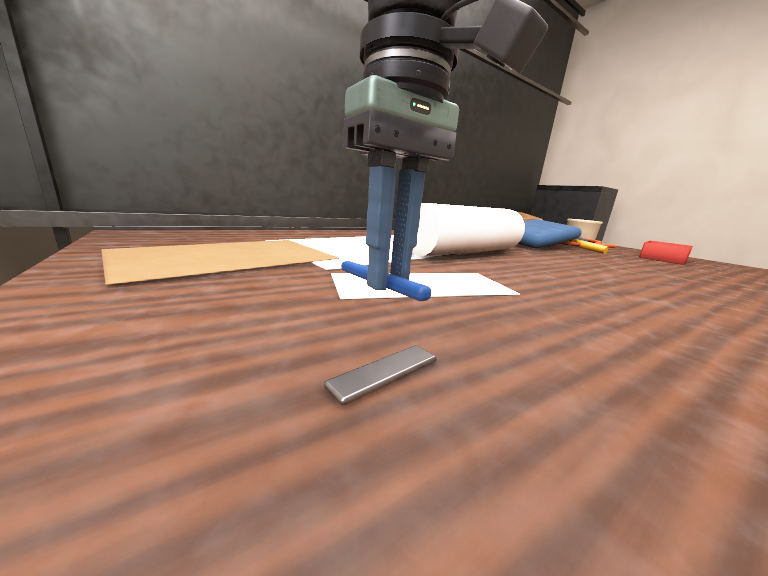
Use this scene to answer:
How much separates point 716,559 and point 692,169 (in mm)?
2819

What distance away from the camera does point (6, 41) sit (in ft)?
2.523

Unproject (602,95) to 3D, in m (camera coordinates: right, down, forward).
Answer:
(1.788, -1.576, 2.315)

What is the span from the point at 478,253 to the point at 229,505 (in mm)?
1023

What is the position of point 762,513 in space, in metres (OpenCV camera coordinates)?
(0.249, 0.148, 0.186)

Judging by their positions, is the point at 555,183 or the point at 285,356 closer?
the point at 285,356

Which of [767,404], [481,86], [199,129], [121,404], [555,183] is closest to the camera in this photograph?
[121,404]

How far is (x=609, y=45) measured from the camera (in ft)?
7.359

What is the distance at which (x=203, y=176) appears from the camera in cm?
114.8

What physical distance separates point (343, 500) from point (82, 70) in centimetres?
143.6

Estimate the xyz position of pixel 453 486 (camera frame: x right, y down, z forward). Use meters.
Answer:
(0.046, 0.131, 0.187)

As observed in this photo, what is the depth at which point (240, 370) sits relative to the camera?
285mm

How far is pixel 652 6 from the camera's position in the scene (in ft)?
6.640

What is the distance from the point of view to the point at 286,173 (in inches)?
51.83

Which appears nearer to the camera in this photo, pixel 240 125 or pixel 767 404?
pixel 767 404

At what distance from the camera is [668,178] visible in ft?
6.740

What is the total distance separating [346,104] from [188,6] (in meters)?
1.322

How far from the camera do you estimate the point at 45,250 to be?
1.664 metres

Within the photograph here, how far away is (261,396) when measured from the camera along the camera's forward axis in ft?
0.827

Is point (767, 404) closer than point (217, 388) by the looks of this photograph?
No

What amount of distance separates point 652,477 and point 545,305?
1.242ft

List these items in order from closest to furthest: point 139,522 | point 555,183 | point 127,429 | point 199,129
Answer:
point 139,522, point 127,429, point 199,129, point 555,183

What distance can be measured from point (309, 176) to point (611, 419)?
55.93 inches
